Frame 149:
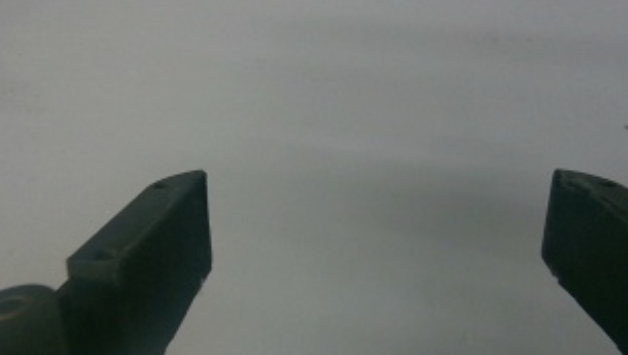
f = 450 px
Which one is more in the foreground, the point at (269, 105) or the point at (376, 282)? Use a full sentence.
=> Comparing the point at (269, 105) and the point at (376, 282), the smaller distance from the camera belongs to the point at (376, 282).
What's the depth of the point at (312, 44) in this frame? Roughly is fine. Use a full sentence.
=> Measured from the camera, the point at (312, 44) is 19 cm away.
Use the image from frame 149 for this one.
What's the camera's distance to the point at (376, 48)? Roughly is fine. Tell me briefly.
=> The depth at the point at (376, 48) is 18 cm.
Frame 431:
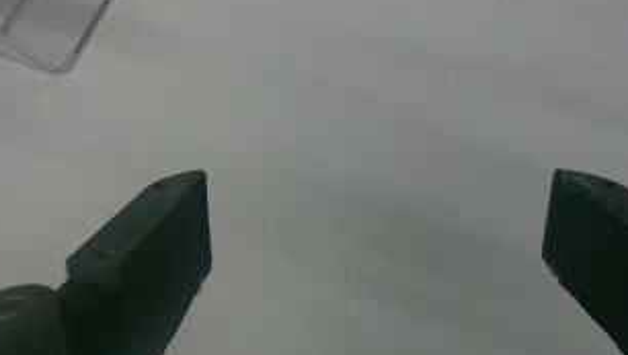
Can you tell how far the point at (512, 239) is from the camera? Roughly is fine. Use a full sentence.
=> Relative to the camera, the point at (512, 239) sits at a depth of 16 cm.
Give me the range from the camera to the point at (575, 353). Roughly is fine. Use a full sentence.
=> The camera sees the point at (575, 353) at a depth of 15 cm.
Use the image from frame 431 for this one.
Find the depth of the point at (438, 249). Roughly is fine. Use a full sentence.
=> In camera coordinates, the point at (438, 249) has a depth of 17 cm.
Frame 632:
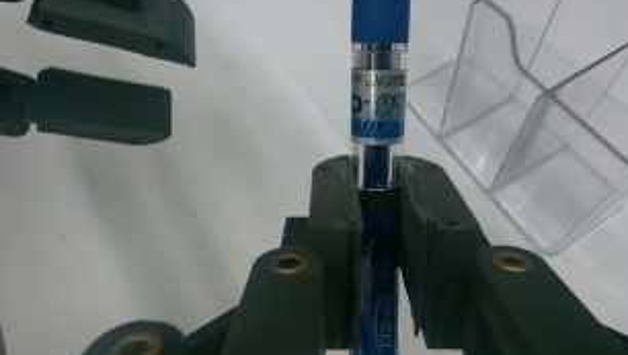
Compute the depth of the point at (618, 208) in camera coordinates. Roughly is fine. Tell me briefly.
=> The depth of the point at (618, 208) is 21 cm.
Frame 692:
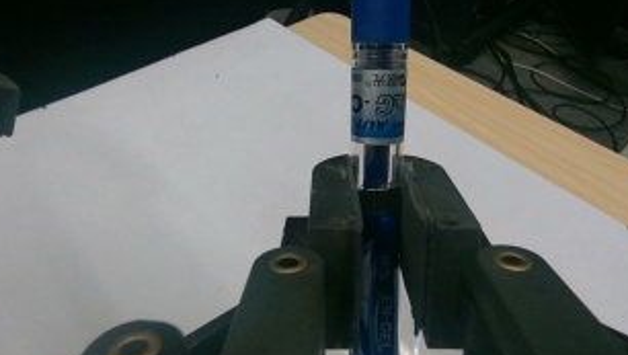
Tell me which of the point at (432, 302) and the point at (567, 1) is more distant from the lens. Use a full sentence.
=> Checking the point at (432, 302) against the point at (567, 1), the farther from the camera turns out to be the point at (567, 1).
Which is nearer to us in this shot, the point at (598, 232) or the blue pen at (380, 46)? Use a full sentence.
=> In the depth comparison of the point at (598, 232) and the blue pen at (380, 46), the closer one is the blue pen at (380, 46).
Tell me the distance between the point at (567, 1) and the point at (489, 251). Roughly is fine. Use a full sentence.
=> A string stretched from the point at (567, 1) to the point at (489, 251) would measure 174 cm.
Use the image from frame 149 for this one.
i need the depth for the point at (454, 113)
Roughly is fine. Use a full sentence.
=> The estimated depth of the point at (454, 113) from the camera is 17 cm.
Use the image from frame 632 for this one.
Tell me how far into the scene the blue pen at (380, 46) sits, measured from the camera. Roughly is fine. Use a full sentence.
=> The camera sees the blue pen at (380, 46) at a depth of 9 cm.
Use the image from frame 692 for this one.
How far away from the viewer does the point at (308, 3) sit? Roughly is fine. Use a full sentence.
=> The range from the camera to the point at (308, 3) is 124 cm.
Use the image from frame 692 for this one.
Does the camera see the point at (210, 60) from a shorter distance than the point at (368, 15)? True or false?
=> false
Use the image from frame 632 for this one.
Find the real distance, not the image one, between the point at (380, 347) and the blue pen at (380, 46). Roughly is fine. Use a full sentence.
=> A string stretched from the point at (380, 347) to the blue pen at (380, 46) would measure 7 cm.
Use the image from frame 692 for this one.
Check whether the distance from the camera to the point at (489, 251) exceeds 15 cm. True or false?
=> false
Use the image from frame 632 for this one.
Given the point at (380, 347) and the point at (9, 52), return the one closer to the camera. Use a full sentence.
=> When the point at (380, 347) and the point at (9, 52) are compared by distance to the camera, the closer is the point at (380, 347).
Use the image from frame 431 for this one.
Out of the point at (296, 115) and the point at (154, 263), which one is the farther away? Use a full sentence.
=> Comparing how far the point at (296, 115) and the point at (154, 263) are from the camera, the farther is the point at (296, 115).
